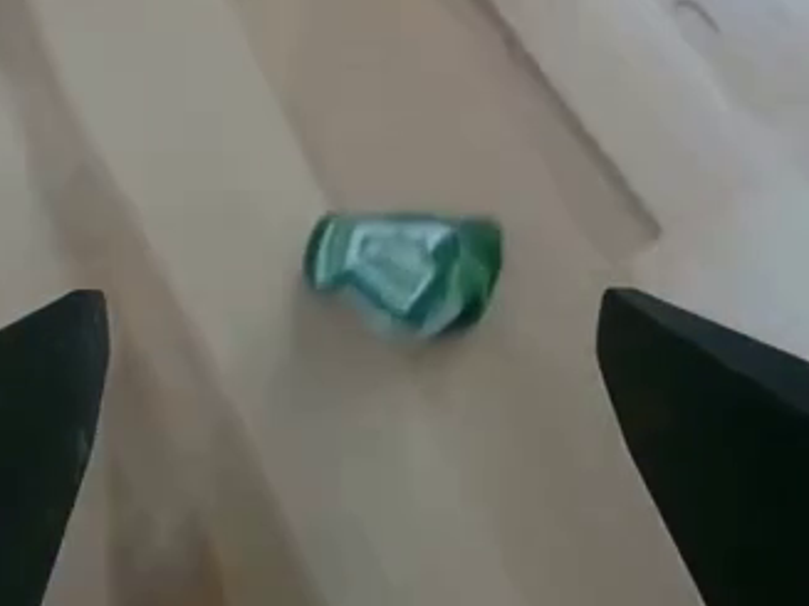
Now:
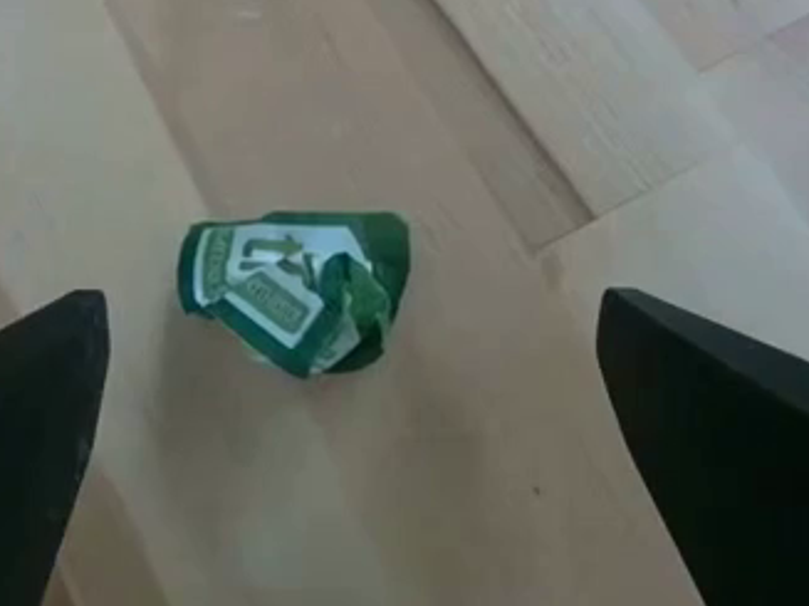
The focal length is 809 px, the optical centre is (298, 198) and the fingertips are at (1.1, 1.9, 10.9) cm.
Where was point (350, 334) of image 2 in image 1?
[456, 302]
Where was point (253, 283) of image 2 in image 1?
[378, 255]
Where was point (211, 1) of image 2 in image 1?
[338, 47]
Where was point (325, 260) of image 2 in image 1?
[438, 239]
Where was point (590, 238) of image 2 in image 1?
[657, 251]
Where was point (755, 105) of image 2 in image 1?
[807, 149]
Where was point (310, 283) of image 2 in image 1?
[424, 256]
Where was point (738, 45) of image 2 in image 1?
[791, 100]
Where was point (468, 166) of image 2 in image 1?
[553, 186]
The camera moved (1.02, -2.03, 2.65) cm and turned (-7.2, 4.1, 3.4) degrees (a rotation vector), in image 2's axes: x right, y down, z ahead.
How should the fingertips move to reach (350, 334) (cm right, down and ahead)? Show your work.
Same point in image 1: (456, 302)
Lens distortion: small
With the camera's turn undone = (456, 302) rotated by (7.2, -4.1, -3.4) degrees = (398, 192)
Shift in y = 192 - 334 = -142 px
Pixels from centre = 192 - 198 = -6 px
Depth = (focal length * move down - pixels from centre * move ahead) / shift = (809 * (-2.03) - (-6) * 2.65) / (-142) = (-1642.27 - (-15.9)) / (-142) = -1626.37 / (-142) = 11.5 cm
Right of the camera = (x - centre x) * depth / focal length = (350 - 298) * 11.5 / 809 = 0.7 cm
Down from the camera = (y - centre y) * depth / focal length = (334 - 198) * 11.5 / 809 = 1.9 cm
Offset = (right, down, depth) - fingertips = (0.7, 1.9, 11.5) - (1.1, 1.9, 10.9) = (-0.4, 0.0, 0.6) cm
Is that point where the fingertips would close? yes
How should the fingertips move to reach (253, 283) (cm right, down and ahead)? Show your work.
Same point in image 1: (378, 255)
Lens distortion: small
With the camera's turn undone = (378, 255) rotated by (7.2, -4.1, -3.4) degrees = (320, 150)
Shift in y = 150 - 283 = -133 px
Pixels from centre = 150 - 198 = -48 px
Depth = (focal length * move down - pixels from centre * move ahead) / shift = (809 * (-2.03) - (-48) * 2.65) / (-133) = (-1642.27 - (-127.2)) / (-133) = -1515.07 / (-133) = 11.4 cm
Right of the camera = (x - centre x) * depth / focal length = (253 - 298) * 11.4 / 809 = -0.6 cm
Down from the camera = (y - centre y) * depth / focal length = (283 - 198) * 11.4 / 809 = 1.2 cm
Offset = (right, down, depth) - fingertips = (-0.6, 1.2, 11.4) - (1.1, 1.9, 10.9) = (-1.7, -0.7, 0.5) cm
Is that point where the fingertips would close? maybe
